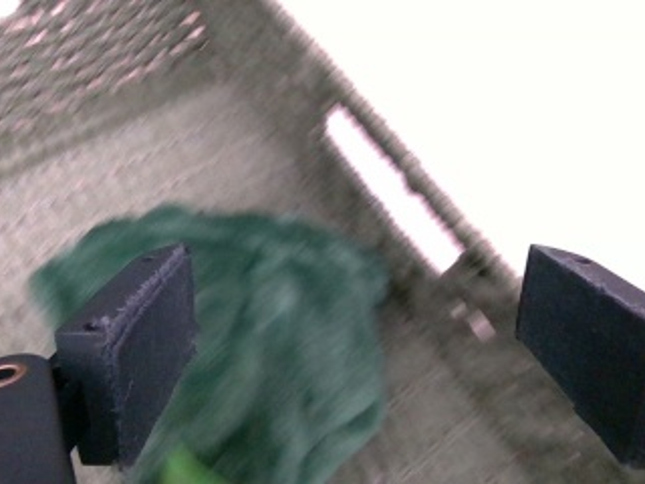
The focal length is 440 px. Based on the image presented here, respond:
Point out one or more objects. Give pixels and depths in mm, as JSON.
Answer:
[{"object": "basket wall", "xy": [315, 122], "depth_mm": 200}, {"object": "cloth", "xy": [295, 333], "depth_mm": 169}]

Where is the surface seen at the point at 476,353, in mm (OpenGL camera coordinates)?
(66, -48, -188)

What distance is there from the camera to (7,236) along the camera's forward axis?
0.247m

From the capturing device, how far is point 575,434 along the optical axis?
0.507ft

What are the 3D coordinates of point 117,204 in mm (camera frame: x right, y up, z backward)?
(-121, 22, -257)

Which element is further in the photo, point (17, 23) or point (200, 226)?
point (17, 23)

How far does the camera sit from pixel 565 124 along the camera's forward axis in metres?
0.293

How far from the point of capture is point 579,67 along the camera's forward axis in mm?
313

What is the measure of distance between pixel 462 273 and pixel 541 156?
0.170 m

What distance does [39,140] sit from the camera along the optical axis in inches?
10.73

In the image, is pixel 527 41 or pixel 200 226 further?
pixel 527 41

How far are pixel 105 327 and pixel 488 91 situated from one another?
0.992 ft

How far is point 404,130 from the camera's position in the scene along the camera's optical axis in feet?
0.945

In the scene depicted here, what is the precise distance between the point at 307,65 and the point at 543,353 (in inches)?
5.18

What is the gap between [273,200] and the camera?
261mm

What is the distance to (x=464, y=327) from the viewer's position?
18.4 centimetres

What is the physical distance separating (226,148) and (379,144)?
15.1 centimetres

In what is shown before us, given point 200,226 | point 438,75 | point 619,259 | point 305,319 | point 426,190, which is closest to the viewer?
point 426,190
